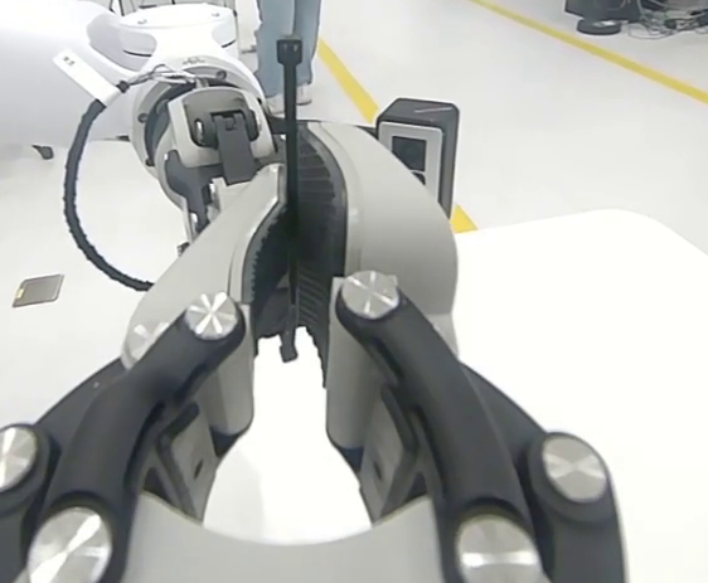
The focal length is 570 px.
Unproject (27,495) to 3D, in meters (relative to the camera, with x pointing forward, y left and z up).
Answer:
(0.070, 0.039, -0.023)

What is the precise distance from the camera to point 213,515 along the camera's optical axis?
0.423 meters

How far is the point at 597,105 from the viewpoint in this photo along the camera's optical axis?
2549mm

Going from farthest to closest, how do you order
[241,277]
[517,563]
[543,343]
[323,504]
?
1. [543,343]
2. [323,504]
3. [241,277]
4. [517,563]

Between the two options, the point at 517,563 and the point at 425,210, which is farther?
the point at 425,210

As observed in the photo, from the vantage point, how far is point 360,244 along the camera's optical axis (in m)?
0.107

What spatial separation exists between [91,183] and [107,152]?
0.845ft

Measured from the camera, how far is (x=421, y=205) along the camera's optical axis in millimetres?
112

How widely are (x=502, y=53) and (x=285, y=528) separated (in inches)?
126.89

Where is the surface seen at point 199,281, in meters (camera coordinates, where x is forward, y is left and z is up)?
(0.097, 0.027, 0.003)

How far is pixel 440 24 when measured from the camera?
355.5 cm

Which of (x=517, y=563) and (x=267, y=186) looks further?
(x=267, y=186)

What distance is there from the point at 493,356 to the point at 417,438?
473 millimetres

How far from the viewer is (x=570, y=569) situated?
0.073m

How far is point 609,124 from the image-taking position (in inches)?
94.47

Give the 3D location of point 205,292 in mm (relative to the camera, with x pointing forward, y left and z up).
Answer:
(95, 25, 1)

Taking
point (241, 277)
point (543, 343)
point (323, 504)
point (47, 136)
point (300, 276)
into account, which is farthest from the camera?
point (543, 343)

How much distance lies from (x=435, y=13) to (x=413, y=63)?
3.595 ft

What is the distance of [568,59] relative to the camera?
3.002 m

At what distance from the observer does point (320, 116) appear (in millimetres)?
2483

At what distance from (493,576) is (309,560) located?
19mm

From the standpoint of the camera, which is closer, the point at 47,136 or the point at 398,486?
the point at 398,486

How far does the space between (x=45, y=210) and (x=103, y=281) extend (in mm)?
534
